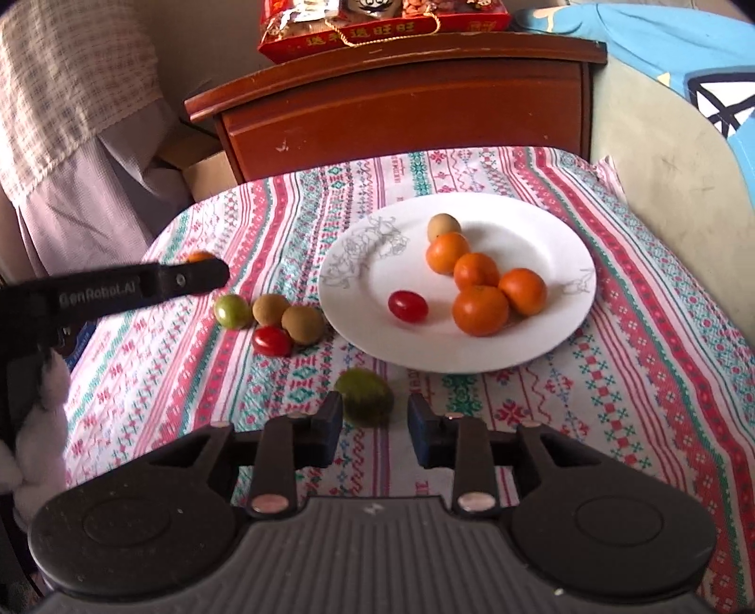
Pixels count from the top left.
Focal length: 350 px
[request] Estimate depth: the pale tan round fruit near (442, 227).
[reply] The depth is 25.9 centimetres.
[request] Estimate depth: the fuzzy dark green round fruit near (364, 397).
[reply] The depth is 14.9 centimetres.
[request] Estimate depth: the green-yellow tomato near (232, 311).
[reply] The depth is 24.8 centimetres.
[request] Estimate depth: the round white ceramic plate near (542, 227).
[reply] The depth is 26.0 centimetres.
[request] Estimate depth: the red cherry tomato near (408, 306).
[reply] The depth is 21.6 centimetres.
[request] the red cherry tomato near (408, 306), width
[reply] I'd say 2.7 centimetres.
